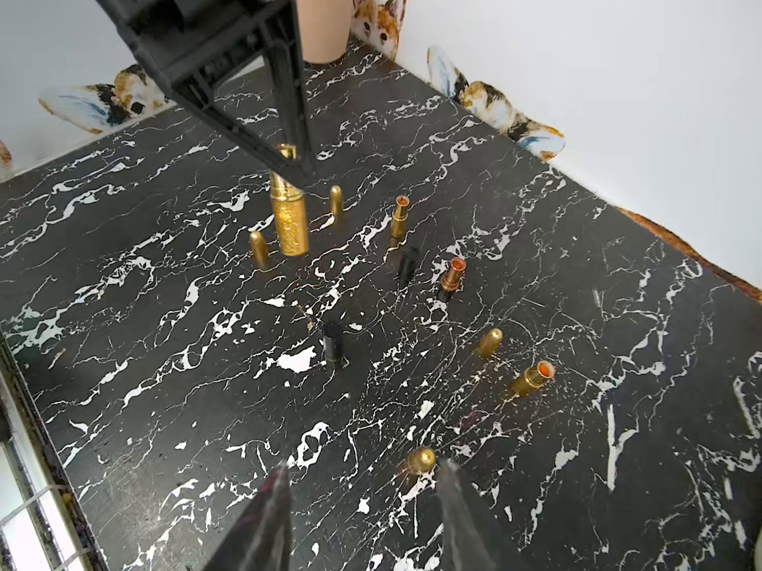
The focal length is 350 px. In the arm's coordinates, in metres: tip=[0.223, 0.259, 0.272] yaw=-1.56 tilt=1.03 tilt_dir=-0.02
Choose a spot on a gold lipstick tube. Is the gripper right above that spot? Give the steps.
Gold lipstick tube: pixel (537, 374)
Spot straight below the gripper: (355, 508)
Error right in the picture ≈ 0.171 m
Error up in the picture ≈ 0.104 m
Picture right, in the arm's axes = (cos(yaw), sin(yaw)) = (cos(-1.56), sin(-1.56)) = (0.011, -1.000)
Picture up, in the arm's axes = (-sin(yaw), cos(yaw)) = (1.000, 0.011)
Move = error right × picture right + error up × picture up = 0.171 × (0.011, -1.000) + 0.104 × (1.000, 0.011) = (0.106, -0.170) m
Target = tip + move = (0.223, 0.259) + (0.106, -0.170) = (0.329, 0.089) m
Length of the move = √(0.106² + (-0.170)²) = 0.200 m
Lined up (within 0.02 m)? 0.200 ≥ 0.02, so no
